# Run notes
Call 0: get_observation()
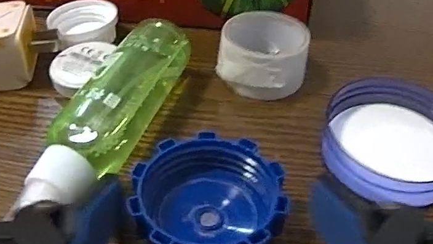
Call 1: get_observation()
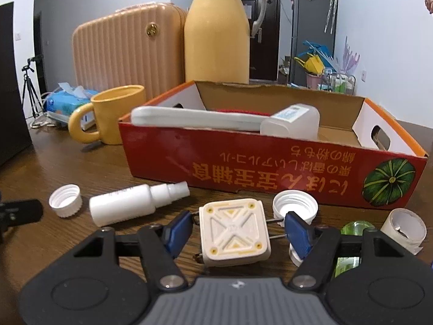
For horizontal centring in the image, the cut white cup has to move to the left.
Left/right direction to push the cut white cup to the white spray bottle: left.
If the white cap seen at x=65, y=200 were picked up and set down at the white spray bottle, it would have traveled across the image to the right.
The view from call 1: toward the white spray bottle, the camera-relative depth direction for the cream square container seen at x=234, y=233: farther
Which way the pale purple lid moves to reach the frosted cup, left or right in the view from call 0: left.
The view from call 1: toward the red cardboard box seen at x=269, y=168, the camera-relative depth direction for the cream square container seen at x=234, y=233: farther
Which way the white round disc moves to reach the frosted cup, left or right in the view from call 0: right.
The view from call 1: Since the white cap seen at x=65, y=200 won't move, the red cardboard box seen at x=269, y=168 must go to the left in the image to meet it.
